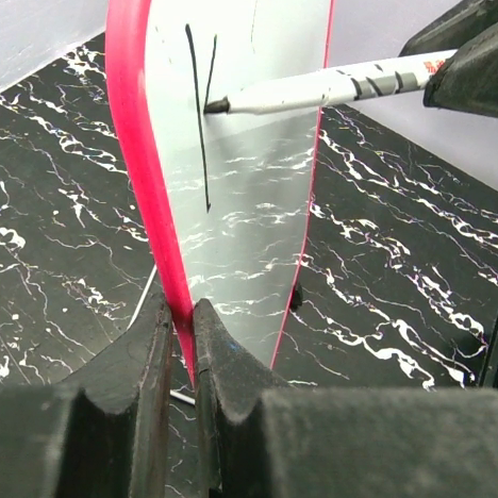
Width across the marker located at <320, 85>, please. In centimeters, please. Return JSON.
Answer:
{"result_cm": 1.0}
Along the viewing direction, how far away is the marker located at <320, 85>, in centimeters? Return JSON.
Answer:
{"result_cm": 12.3}
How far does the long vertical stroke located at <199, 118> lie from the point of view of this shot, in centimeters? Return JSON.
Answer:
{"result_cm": 11.5}
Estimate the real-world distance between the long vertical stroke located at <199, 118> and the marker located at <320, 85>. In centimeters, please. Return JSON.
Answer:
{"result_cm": 3.5}
